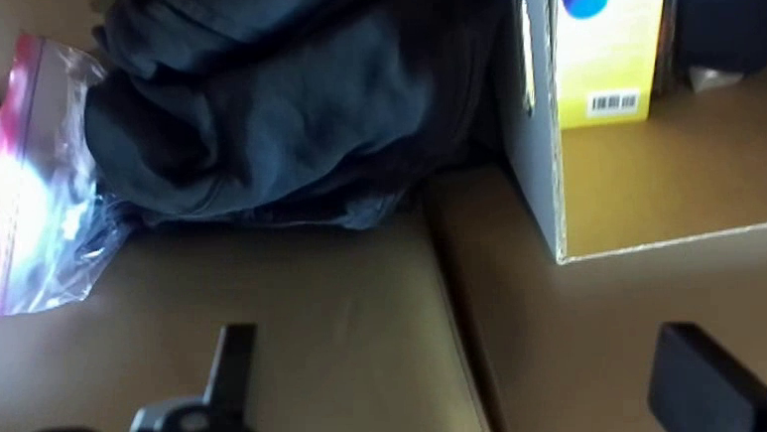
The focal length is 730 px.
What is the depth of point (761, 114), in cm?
75.9
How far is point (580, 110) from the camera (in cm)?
79.4
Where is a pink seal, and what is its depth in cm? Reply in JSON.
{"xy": [12, 109], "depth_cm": 71.9}
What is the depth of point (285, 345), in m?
0.650
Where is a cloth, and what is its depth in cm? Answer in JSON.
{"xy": [282, 102], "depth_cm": 60.7}
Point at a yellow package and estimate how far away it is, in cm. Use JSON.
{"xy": [604, 52], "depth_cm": 76.2}
